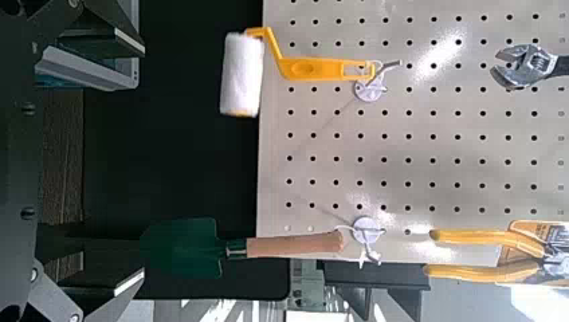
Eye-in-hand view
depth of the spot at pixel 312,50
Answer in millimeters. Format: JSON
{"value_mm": 364}
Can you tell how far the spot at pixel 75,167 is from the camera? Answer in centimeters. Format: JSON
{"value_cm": 39.5}
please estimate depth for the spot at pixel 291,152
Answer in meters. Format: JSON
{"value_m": 0.362}
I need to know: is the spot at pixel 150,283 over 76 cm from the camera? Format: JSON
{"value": false}
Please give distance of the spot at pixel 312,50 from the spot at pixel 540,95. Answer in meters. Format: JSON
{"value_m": 0.275}
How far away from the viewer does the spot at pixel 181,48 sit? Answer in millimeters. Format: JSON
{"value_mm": 400}
